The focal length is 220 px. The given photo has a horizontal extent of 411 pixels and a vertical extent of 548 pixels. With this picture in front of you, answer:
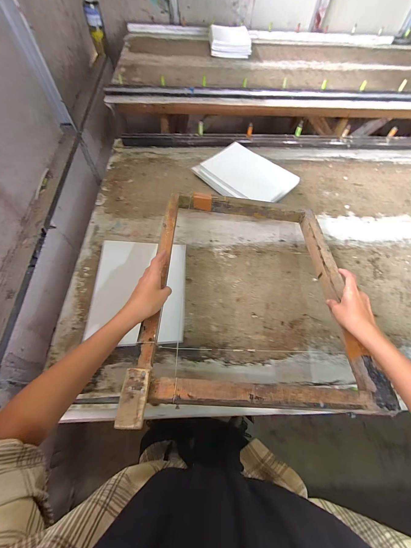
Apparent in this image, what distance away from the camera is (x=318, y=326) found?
0.541 m

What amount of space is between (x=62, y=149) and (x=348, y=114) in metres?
1.471

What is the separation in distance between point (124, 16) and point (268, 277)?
7.844 ft

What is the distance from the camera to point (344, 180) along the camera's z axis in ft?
2.668

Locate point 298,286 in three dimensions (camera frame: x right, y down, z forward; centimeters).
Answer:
(24.8, 3.4, 59.5)

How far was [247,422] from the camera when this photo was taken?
1109mm

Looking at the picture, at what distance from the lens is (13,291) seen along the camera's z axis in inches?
29.88

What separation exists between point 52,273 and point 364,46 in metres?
2.399

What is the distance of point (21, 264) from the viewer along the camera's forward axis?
2.647 feet

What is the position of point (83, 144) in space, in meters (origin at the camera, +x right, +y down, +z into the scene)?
(-0.713, -0.761, 1.327)

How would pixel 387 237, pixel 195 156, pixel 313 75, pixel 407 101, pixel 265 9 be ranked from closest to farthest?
pixel 387 237 < pixel 195 156 < pixel 407 101 < pixel 313 75 < pixel 265 9

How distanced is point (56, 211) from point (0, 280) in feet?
1.251

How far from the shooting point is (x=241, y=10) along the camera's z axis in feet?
5.491

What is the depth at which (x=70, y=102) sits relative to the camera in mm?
1246

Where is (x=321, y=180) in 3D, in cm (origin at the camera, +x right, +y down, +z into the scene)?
(41.8, -33.3, 80.8)

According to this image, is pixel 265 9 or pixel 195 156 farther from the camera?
pixel 265 9

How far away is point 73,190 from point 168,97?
2.153 ft

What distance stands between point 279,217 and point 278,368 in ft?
1.321

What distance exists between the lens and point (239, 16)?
169.5 centimetres

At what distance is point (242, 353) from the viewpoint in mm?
498

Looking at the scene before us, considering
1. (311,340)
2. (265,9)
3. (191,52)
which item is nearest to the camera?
(311,340)

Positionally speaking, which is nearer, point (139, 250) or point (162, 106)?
point (139, 250)

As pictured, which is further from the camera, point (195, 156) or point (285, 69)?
point (285, 69)
